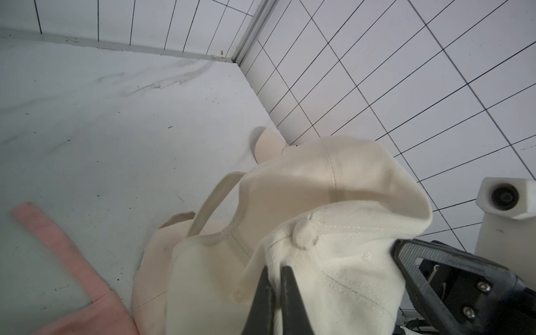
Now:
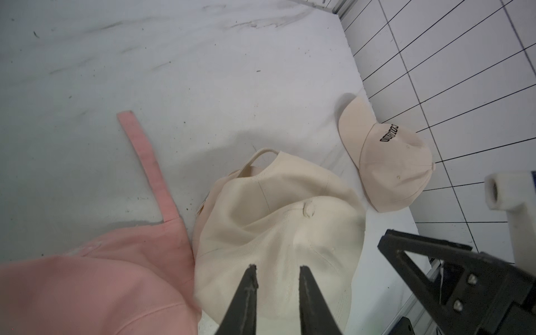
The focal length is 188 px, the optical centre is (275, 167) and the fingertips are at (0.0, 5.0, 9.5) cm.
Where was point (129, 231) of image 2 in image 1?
[52, 327]
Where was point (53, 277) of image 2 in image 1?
out of view
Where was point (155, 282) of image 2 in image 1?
out of view
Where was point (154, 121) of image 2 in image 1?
[61, 205]
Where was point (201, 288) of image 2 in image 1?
out of view
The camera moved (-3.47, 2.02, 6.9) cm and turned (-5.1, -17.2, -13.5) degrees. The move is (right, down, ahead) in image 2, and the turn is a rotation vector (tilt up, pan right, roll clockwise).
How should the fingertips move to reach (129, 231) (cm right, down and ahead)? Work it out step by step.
Same point in image 1: (52, 327)
Lens distortion: small
Corrected for the turn = (52, 327) rotated by (5.1, 17.2, 13.5) degrees = (142, 233)
Shift in x = 142 - 129 = 13 px
Pixels from centre = 142 - 275 = -133 px
Depth = (focal length * move right - pixels from centre * move ahead) / shift = (188 * (-3.47) - (-133) * 6.9) / 13 = (-652.36 - (-917.7)) / 13 = 265.34 / 13 = 20.4 cm
Right of the camera ~ -15.8 cm
Down from the camera ~ 6.6 cm
From the fingertips = (right, down, depth) - fingertips = (-15.8, 6.6, 20.4) - (0.0, 5.0, 9.5) = (-15.8, 1.6, 10.9) cm
Between the fingers? no
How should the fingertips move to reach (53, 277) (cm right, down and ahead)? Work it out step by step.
Same point in image 1: out of view, so can't triangulate
Depth by eye ~ 13.1 cm
Right of the camera ~ -15.5 cm
Down from the camera ~ 7.2 cm
From the fingertips = (right, down, depth) - fingertips = (-15.5, 7.2, 13.1) - (0.0, 5.0, 9.5) = (-15.5, 2.2, 3.6) cm
Between the fingers? no
